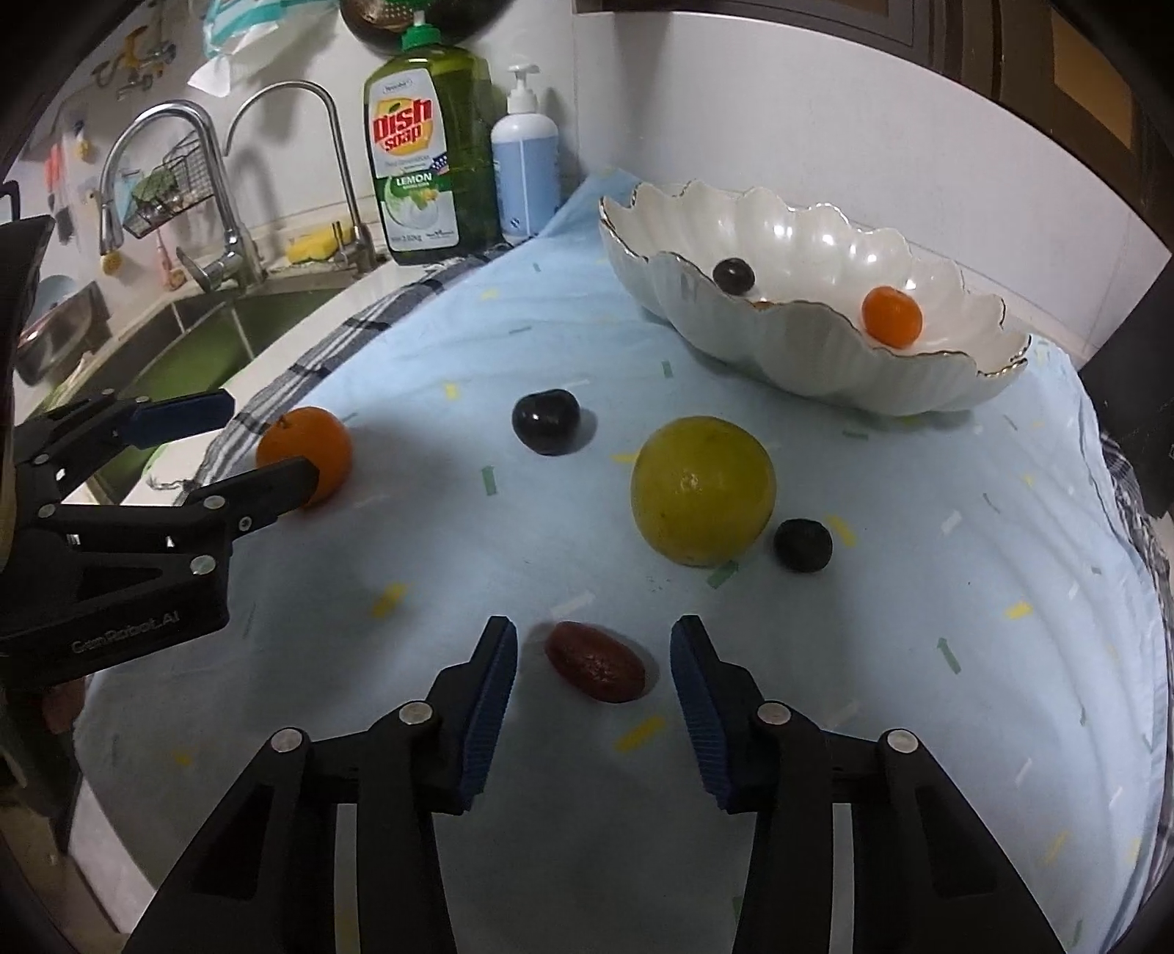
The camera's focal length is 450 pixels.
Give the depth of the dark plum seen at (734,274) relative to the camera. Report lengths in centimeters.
Depth: 26.6 cm.
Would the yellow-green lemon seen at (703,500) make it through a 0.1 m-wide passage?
Yes.
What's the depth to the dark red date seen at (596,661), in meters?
Looks like 0.120 m.
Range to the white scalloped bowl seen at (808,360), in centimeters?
The camera is 16.3 cm from the white scalloped bowl seen at (808,360).
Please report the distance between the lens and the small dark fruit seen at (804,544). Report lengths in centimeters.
Close to 14.6 cm.
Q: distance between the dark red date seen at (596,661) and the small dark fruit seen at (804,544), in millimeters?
That's roughly 83 mm.
